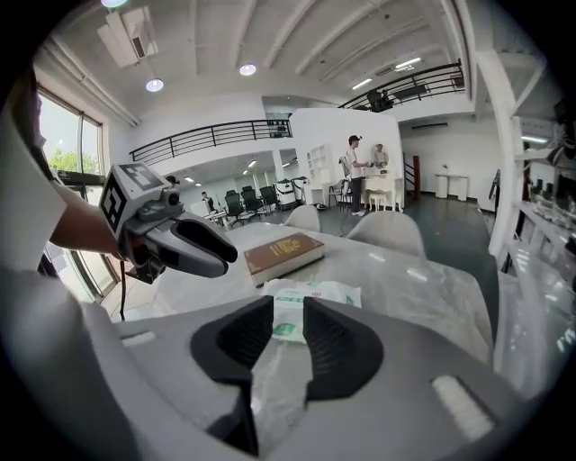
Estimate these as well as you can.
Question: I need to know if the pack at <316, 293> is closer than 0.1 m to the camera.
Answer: no

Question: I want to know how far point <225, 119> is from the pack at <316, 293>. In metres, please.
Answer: About 6.147 m.

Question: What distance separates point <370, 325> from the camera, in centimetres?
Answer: That's 5.6 cm.

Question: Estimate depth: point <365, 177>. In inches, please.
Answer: About 117.7 in from the camera.

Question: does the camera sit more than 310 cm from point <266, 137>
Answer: yes

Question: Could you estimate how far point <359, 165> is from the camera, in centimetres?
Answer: 293.8 cm from the camera.

